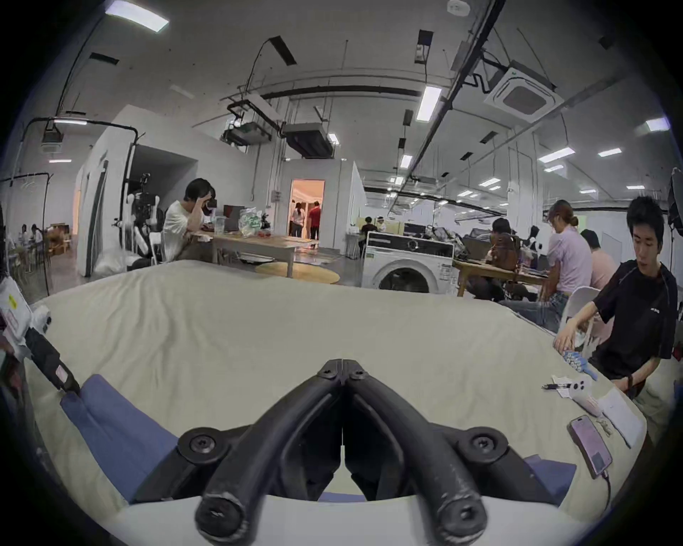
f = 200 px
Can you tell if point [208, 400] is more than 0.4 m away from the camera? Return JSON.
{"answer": false}
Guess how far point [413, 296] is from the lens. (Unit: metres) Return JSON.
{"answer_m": 0.921}
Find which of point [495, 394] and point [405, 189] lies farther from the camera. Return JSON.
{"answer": "point [405, 189]"}
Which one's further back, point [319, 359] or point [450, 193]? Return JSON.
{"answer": "point [450, 193]"}
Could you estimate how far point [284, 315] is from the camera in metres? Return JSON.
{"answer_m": 0.569}
